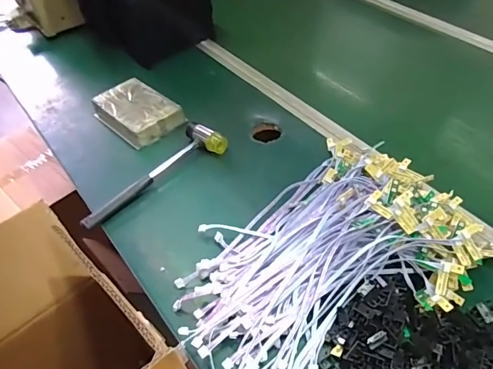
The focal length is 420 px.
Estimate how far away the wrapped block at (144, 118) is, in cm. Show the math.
Edge pixels: (92, 100), (185, 122)
Physical span ≈ 18.3 cm
Span in the image = sqrt((185 - 92)^2 + (122 - 100)^2) = 96 px
Distance from the camera = focal length * physical span / span in the image = 420 * 18.3 / 96 = 80.1 cm
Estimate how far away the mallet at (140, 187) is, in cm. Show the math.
Edge pixels: (81, 223), (226, 139)
Physical span ≈ 27.5 cm
Span in the image = sqrt((226 - 81)^2 + (223 - 139)^2) = 168 px
Distance from the camera = focal length * physical span / span in the image = 420 * 27.5 / 168 = 68.8 cm
